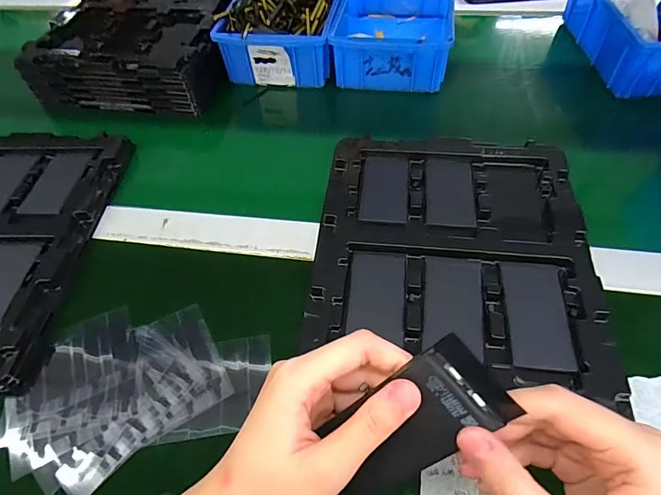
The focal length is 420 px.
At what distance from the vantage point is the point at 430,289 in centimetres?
33.3

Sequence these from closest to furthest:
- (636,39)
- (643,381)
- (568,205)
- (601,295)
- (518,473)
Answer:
(518,473) → (643,381) → (601,295) → (568,205) → (636,39)

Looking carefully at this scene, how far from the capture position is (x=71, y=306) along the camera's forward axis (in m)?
0.35

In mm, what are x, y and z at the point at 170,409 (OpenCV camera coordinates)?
(-114, 116, 293)

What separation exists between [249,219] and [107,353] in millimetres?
168

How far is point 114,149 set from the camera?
1.489ft

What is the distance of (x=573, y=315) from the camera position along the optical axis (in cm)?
31.0

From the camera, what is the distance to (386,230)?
37.2 centimetres

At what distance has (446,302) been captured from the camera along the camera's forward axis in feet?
1.07

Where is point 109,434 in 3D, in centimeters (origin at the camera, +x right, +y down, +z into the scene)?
(-15.3, 13.1, 28.3)

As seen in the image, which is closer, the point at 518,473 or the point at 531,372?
the point at 518,473

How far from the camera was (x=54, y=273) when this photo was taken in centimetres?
36.2

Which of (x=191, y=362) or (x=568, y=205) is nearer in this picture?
(x=191, y=362)

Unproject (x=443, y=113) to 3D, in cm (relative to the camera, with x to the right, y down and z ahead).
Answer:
(13.3, -15.7, 50.6)

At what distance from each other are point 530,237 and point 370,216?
0.14 metres

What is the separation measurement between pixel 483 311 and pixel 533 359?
47 mm

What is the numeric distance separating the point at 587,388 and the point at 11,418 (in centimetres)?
40.3

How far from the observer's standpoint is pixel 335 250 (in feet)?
1.19

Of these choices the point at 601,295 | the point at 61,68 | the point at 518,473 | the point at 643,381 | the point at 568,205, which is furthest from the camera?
the point at 61,68

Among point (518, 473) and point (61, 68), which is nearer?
point (518, 473)

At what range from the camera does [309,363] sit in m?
0.20

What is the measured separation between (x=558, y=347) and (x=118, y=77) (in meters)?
0.53

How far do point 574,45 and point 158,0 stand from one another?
0.56 metres
